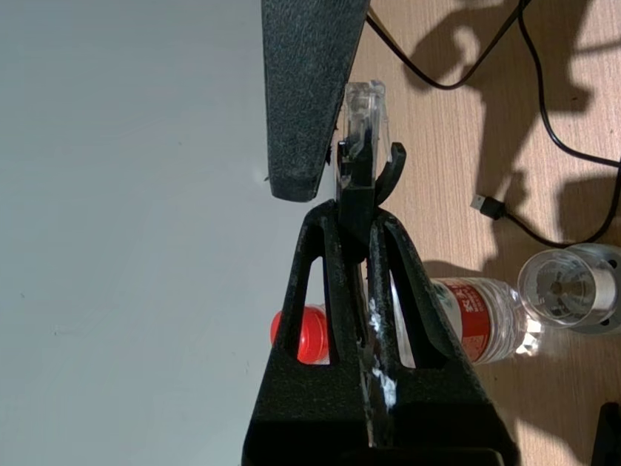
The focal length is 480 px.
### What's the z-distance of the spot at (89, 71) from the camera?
42.0cm from the camera.

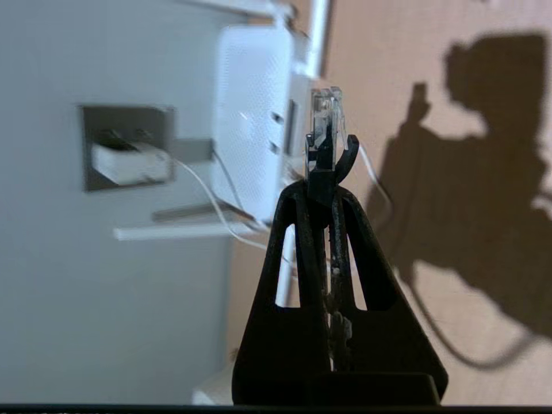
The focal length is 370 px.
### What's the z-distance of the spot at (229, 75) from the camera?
44.2cm from the camera.

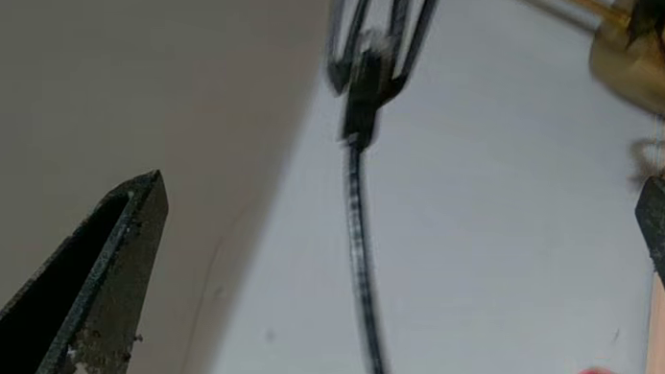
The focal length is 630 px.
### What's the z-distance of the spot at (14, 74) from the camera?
45.8cm from the camera.

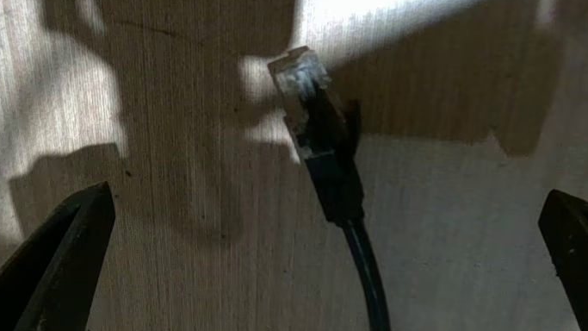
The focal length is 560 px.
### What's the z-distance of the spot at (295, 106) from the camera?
14.3cm from the camera.

